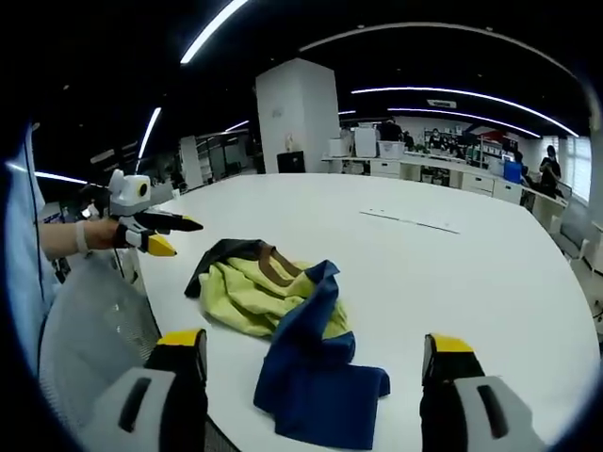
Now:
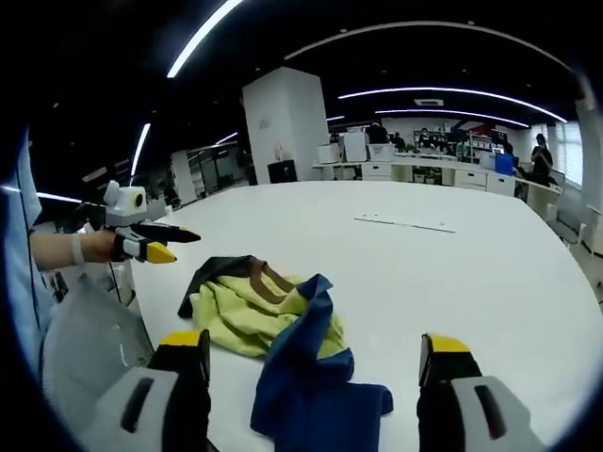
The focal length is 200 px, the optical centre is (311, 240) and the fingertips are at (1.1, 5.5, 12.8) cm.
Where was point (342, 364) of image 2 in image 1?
[344, 345]
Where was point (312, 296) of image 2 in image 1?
[320, 280]
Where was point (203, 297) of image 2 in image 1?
[212, 277]
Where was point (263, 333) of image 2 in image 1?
[270, 313]
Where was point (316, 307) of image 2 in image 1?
[323, 291]
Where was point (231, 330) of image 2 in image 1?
[238, 310]
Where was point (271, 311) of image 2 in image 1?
[279, 293]
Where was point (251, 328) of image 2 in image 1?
[258, 307]
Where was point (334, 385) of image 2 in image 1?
[335, 366]
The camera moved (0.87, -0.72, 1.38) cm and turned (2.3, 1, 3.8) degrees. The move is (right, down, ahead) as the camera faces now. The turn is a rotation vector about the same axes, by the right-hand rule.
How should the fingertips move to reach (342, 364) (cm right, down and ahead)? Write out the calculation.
In image 1: (344, 345)
Lens distortion: too large to triangulate
Estimated depth ≈ 16.4 cm
Right of the camera ≈ 3.0 cm
Down from the camera ≈ 11.9 cm
From the fingertips = (right, down, depth) − fingertips = (3.0, 11.9, 16.4) − (1.1, 5.5, 12.8) = (1.9, 6.4, 3.6) cm
Would the fingertips close on that exact spot? no
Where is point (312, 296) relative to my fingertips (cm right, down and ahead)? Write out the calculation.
In image 1: (320, 280)
Lens distortion: small
Corrected for the turn = (320, 280) rotated by (-2.3, -1, -3.8) degrees = (319, 288)
Shift in y = 288 − 296 = -8 px, too small to triangulate
Estimated depth ≈ 23.0 cm
Right of the camera = (x − centre x) × depth ÷ focal length = (312 − 311) × 23.0 ÷ 200 = 0.1 cm
Down from the camera = (y − centre y) × depth ÷ focal length = (296 − 240) × 23.0 ÷ 200 = 6.4 cm
From the fingertips = (right, down, depth) − fingertips = (0.1, 6.4, 23.0) − (1.1, 5.5, 12.8) = (-1.0, 0.9, 10.2) cm
Would the fingertips close on that exact spot? no
